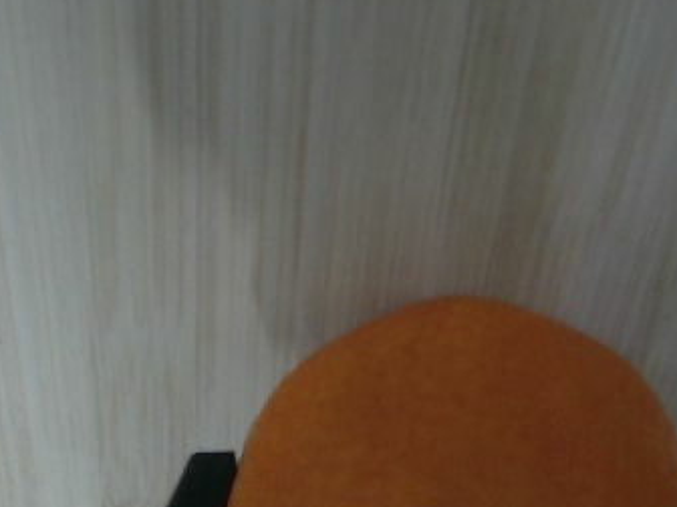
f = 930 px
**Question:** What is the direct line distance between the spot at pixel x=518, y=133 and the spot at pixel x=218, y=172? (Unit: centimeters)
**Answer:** Roughly 5.0 centimetres

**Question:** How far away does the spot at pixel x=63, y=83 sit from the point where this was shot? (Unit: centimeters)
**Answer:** Roughly 15.0 centimetres

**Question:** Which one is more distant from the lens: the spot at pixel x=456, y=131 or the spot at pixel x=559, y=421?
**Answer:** The spot at pixel x=456, y=131

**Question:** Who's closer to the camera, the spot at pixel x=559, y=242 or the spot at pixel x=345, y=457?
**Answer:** The spot at pixel x=345, y=457

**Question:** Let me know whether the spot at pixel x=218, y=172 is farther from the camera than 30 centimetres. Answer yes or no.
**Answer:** No

